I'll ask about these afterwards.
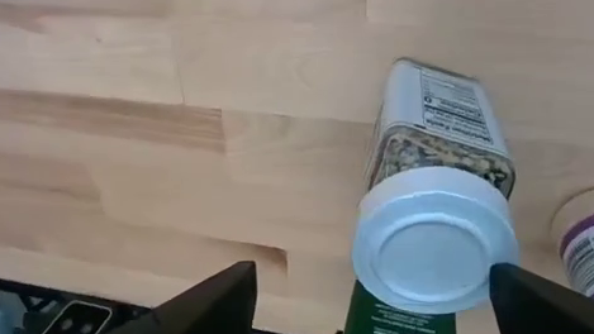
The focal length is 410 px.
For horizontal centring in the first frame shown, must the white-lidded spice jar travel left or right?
left
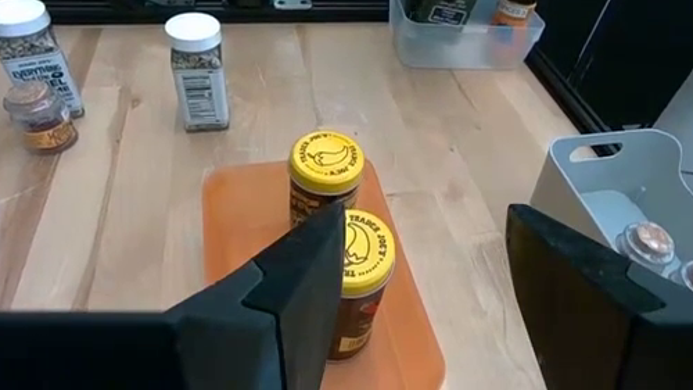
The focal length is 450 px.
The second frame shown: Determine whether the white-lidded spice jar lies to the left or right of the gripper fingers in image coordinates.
left
